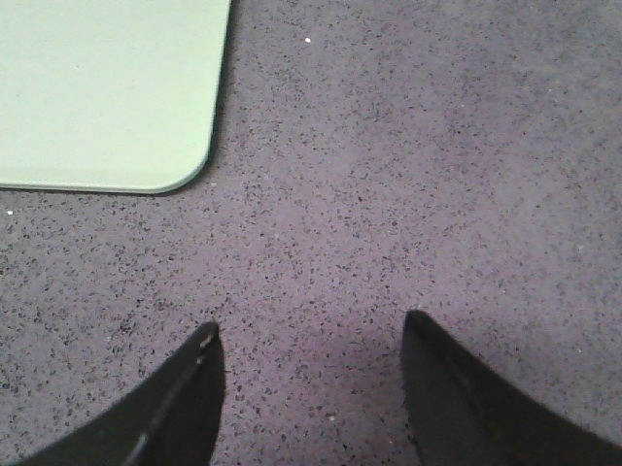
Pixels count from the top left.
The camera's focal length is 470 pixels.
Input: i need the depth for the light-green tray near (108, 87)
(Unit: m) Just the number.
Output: 0.335
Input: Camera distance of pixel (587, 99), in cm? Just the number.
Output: 33.7
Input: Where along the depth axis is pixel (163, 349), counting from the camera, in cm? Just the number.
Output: 25.4
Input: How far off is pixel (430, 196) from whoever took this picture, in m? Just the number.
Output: 0.299
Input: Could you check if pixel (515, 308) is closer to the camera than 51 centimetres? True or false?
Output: True.
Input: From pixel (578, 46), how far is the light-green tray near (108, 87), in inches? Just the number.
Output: 13.6
